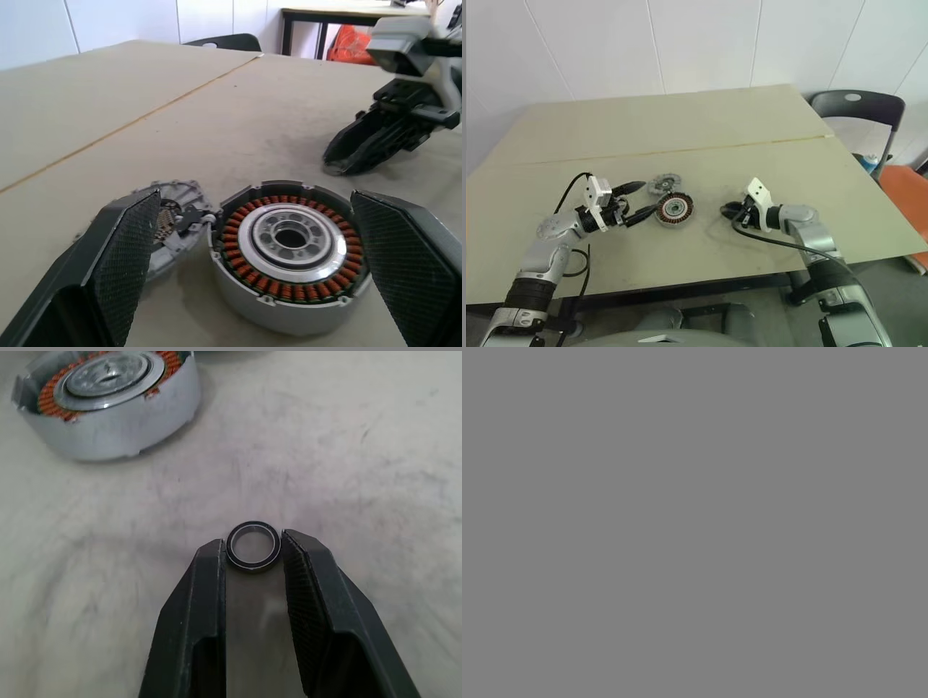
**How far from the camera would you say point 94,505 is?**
13.2 cm.

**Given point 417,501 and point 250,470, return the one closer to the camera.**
Point 417,501.

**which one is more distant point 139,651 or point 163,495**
Point 163,495.

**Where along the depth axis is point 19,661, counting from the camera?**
9.4 cm.

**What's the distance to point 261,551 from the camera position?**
10.7 cm.

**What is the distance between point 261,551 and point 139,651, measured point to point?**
5.4 cm.

